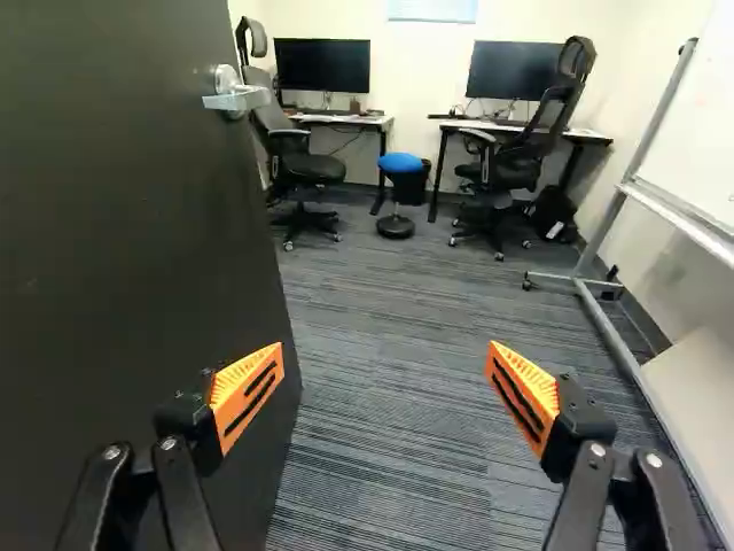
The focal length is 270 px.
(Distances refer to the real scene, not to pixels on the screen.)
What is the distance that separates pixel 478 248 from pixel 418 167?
774 mm

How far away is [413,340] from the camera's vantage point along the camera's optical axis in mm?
1355

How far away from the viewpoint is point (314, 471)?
889 mm

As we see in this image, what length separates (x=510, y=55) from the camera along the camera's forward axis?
6.493ft

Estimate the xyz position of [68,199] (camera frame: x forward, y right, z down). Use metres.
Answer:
(0.220, -0.256, -0.073)

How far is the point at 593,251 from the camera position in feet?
5.030

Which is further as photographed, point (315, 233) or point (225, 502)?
point (315, 233)

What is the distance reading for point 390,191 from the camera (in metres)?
2.947

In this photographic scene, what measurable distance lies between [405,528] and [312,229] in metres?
2.025

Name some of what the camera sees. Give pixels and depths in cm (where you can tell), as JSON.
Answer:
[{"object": "carpet", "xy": [379, 401], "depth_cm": 109.1}, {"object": "whiteboard", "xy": [701, 149]}, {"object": "metal handle", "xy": [235, 98], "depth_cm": 40.5}, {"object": "door", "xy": [126, 265]}]

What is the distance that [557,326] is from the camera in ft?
4.783

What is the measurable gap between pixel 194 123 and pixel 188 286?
0.226 metres

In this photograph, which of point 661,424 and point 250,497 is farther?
point 661,424

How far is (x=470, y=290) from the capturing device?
168.7 cm

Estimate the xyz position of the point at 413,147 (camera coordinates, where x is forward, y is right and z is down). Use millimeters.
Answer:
(2712, 364, -1384)

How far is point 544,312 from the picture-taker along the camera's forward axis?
1.544 meters

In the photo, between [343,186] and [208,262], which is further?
[343,186]

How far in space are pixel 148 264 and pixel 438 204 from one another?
280.2 centimetres
